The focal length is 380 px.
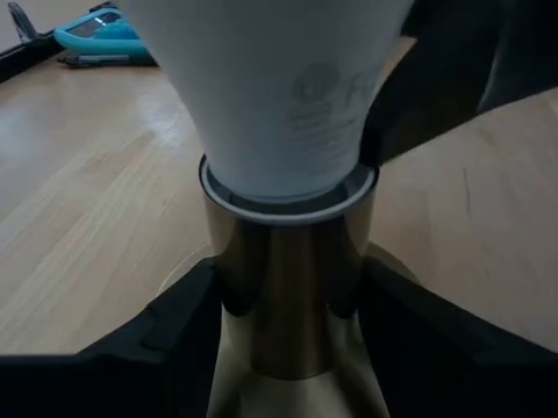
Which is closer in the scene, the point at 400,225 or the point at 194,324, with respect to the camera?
the point at 194,324

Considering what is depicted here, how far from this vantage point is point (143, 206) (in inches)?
8.02

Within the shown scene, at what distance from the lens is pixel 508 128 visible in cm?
24.7

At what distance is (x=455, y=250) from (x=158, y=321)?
143mm

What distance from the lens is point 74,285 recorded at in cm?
16.3

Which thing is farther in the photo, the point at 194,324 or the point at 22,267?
the point at 22,267

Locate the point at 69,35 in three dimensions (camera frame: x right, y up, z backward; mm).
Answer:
(-228, 188, -392)

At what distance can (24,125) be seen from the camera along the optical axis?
0.288 meters

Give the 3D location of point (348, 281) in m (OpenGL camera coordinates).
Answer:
(0.016, -0.017, -0.092)

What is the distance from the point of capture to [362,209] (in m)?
0.080

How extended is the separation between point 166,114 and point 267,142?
25.1 cm

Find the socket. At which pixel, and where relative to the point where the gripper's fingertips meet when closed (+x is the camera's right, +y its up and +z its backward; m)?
(286, 289), offset (-0.002, 0.002, 0.024)

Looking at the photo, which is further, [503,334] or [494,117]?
[494,117]

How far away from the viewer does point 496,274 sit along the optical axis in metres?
0.159

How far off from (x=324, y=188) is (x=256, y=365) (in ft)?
0.213

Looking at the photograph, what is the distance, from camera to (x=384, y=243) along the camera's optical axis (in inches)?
6.91

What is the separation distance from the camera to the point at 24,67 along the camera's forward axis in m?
0.388

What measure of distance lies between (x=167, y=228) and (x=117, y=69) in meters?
0.267
